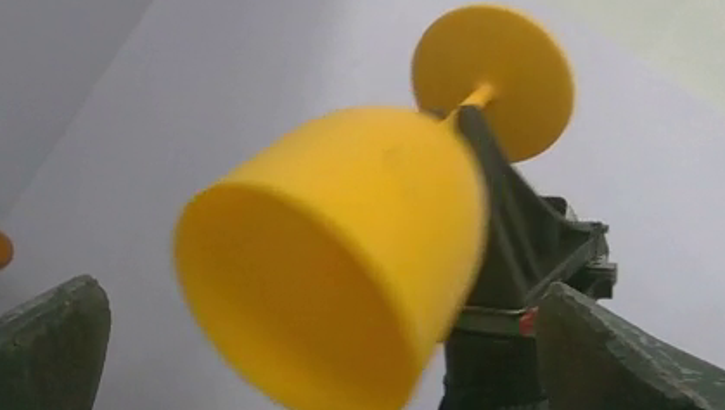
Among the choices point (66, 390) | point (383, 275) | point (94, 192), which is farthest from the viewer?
point (94, 192)

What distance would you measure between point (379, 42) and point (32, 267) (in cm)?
51.7

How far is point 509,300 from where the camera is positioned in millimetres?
295

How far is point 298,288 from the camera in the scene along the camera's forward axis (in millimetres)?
210

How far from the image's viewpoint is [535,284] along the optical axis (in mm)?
303

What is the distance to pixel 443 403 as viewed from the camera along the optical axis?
37.6 centimetres

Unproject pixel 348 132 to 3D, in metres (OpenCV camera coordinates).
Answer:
(-0.004, -0.021, 0.216)

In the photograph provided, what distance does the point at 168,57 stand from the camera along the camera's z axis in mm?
937

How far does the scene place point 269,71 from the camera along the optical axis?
90.8 centimetres

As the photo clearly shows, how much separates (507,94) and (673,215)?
58.6 cm

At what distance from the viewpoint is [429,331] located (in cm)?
20.0

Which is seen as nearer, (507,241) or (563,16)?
(507,241)

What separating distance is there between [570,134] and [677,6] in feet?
0.682

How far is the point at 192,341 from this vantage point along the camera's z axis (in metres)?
0.875

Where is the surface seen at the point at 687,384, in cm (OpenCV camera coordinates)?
(4.0, 2.2, 9.3)

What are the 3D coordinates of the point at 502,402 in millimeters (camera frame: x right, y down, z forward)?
(61, 86, 327)

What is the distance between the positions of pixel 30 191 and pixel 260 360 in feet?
2.724

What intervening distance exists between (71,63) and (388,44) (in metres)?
0.381

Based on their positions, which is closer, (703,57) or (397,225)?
(397,225)

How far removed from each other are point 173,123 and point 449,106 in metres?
0.646

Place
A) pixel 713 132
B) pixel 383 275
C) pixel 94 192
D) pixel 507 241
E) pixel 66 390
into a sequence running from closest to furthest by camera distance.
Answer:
pixel 66 390 → pixel 383 275 → pixel 507 241 → pixel 713 132 → pixel 94 192

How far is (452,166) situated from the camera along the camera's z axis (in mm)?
232
